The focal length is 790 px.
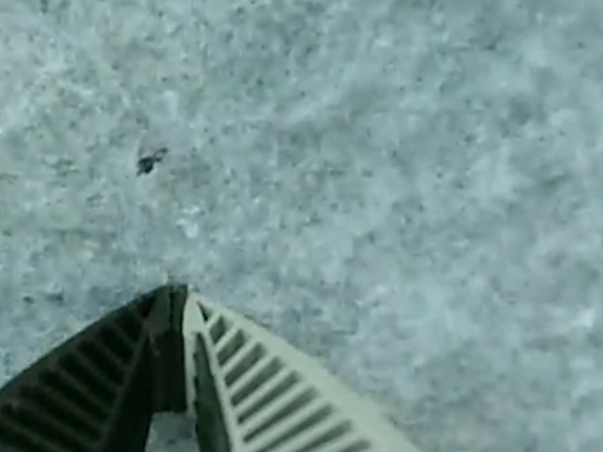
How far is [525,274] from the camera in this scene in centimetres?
13.5

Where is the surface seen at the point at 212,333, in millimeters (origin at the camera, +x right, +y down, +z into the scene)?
(-13, 16, 117)

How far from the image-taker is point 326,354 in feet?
0.447

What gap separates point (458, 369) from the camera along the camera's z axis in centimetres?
13.9

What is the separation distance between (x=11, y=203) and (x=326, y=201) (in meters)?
0.051

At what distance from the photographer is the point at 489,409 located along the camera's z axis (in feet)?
0.463

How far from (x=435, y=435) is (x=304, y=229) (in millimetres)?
43

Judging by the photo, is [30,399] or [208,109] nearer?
[30,399]

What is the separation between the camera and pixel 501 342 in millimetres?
138

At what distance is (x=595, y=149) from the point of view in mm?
129

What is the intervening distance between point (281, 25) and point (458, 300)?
0.176ft

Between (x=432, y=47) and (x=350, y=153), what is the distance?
20 millimetres

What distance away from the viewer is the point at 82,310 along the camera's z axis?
0.130m

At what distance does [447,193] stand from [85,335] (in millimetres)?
61

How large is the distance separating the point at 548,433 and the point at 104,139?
90 millimetres

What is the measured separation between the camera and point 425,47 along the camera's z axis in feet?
0.402

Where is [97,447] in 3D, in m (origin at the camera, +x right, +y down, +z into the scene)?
(-0.024, 0.027, 0.094)

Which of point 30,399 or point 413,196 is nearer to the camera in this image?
point 30,399

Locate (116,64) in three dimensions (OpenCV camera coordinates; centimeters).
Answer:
(-2.8, -2.5, 11.9)

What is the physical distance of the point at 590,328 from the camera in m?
0.138
